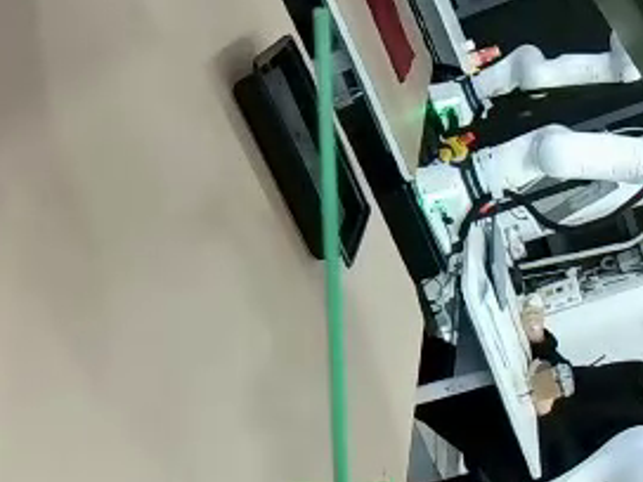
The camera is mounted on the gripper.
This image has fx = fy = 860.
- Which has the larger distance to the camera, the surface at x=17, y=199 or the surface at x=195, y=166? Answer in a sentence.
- Of the surface at x=17, y=199 and the surface at x=195, y=166, the one sitting further away is the surface at x=195, y=166.
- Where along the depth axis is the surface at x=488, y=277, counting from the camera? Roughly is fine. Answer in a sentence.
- Looking through the camera, the surface at x=488, y=277 is about 233 cm away.
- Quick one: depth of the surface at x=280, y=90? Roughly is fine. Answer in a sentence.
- The range from the camera to the surface at x=280, y=90 is 74 cm.
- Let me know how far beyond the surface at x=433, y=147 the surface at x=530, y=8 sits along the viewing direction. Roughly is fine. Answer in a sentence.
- The extra depth of the surface at x=530, y=8 over the surface at x=433, y=147 is 222 cm.
